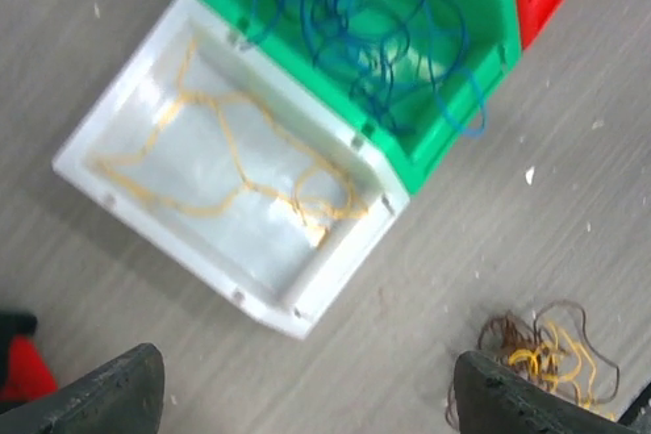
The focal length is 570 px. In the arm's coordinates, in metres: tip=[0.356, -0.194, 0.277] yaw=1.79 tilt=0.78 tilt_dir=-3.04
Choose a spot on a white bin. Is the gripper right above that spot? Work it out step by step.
White bin: at (275, 241)
Going straight down, the gripper lands at: (267, 274)
Error right in the image ≈ 0.005 m
Error up in the image ≈ 0.024 m
Image right, in the arm's axes = (cos(yaw), sin(yaw)) = (cos(1.79), sin(1.79)) = (-0.217, 0.976)
Image up, in the arm's axes = (-sin(yaw), cos(yaw)) = (-0.976, -0.217)
Move = error right × image right + error up × image up = 0.005 × (-0.217, 0.976) + 0.024 × (-0.976, -0.217) = (-0.025, 0.000) m
New position = tip + move = (0.356, -0.194) + (-0.025, 0.000) = (0.331, -0.194) m
Length of the move = √((-0.025)² + 0.000²) = 0.025 m
Lined up (within 0.02 m)? 0.025 ≥ 0.02, so no
